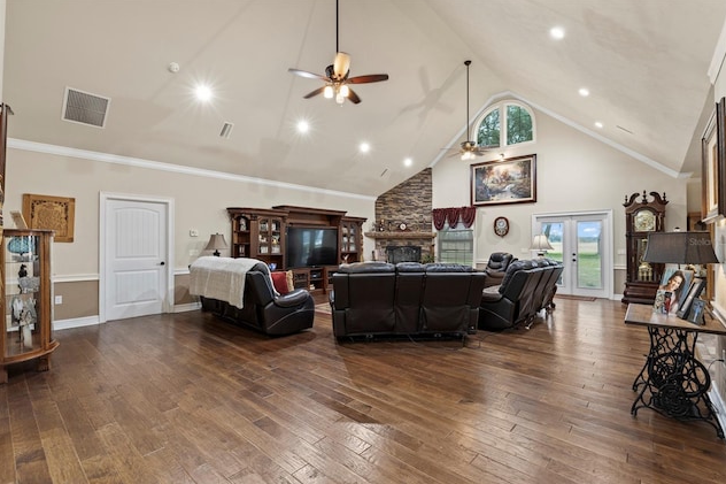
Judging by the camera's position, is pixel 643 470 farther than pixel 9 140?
No

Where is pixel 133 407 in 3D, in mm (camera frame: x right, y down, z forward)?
(-1770, 1277, 2647)

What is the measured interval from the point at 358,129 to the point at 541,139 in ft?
15.1

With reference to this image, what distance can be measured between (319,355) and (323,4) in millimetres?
4520

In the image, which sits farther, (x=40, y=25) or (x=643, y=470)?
(x=40, y=25)

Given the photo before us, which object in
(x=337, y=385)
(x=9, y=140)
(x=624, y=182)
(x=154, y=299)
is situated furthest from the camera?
(x=624, y=182)

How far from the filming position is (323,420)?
2.46 metres

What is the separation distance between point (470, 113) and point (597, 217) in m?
3.99

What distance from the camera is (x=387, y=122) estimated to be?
24.8 feet

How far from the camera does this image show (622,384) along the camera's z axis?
3.02m

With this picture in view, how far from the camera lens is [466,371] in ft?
10.9

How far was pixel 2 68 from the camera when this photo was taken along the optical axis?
150 inches

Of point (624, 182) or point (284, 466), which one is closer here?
point (284, 466)

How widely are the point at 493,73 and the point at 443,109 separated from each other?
1.27m

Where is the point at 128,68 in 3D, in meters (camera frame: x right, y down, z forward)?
(-3.00, -2.21, 4.36)

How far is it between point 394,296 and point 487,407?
178cm

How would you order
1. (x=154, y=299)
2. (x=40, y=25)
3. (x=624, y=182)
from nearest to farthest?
(x=40, y=25), (x=154, y=299), (x=624, y=182)

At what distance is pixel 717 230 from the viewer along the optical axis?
2798mm

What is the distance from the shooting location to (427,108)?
781 centimetres

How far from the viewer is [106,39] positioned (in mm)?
3977

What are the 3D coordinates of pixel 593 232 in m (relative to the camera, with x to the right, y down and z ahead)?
(5.26, -0.21, 7.81)

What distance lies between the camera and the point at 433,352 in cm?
389

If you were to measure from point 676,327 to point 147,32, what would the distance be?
584cm
